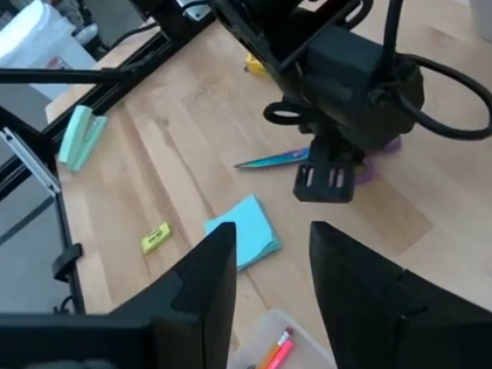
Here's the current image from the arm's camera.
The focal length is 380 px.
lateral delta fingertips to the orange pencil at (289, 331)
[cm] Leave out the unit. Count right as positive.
4.3
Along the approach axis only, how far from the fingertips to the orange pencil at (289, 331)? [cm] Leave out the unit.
20.3
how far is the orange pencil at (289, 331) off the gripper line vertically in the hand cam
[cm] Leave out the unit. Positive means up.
-22.7
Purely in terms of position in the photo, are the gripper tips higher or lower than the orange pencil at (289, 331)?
higher
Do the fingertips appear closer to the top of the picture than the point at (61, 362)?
yes
